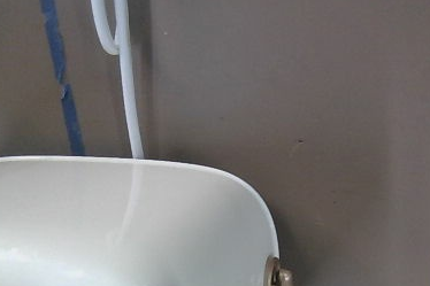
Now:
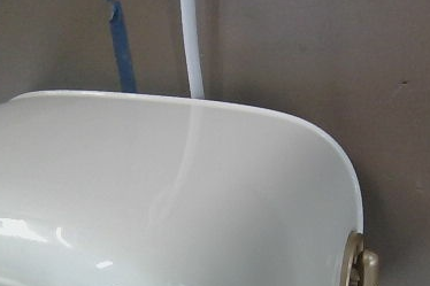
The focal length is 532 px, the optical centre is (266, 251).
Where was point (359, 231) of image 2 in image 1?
[275, 256]
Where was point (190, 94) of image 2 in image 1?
[132, 155]
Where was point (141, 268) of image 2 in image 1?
[115, 275]
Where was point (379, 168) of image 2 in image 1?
[288, 207]
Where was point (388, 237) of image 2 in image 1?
[299, 262]
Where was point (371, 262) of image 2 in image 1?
[286, 278]
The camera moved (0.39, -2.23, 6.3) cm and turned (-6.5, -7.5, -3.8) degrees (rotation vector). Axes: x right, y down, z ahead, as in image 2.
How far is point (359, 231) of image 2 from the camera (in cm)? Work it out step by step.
In image 1: (275, 256)
Lens distortion: small
Without the rotation = (275, 256) rotated by (6.5, 7.5, 3.8) degrees = (347, 198)
Disparity in y = 198 - 231 = -33 px
Pixels from centre = 198 - 251 = -53 px
Depth = (focal length * move down - pixels from centre * move ahead) / disparity = (532 * (-2.23) - (-53) * 6.3) / (-33) = (-1186.36 - (-333.9)) / (-33) = -852.46 / (-33) = 25.8 cm
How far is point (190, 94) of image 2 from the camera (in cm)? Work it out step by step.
In image 1: (132, 155)
Lens distortion: small
Without the rotation = (132, 155) rotated by (6.5, 7.5, 3.8) degrees = (210, 88)
Disparity in x = 210 - 190 = 20 px
Pixels from centre = 210 - 266 = -56 px
Depth = (focal length * move right - pixels from centre * move ahead) / disparity = (532 * 0.39 - (-56) * 6.3) / 20 = (207.48 - (-352.8)) / 20 = 560.28 / 20 = 28.0 cm
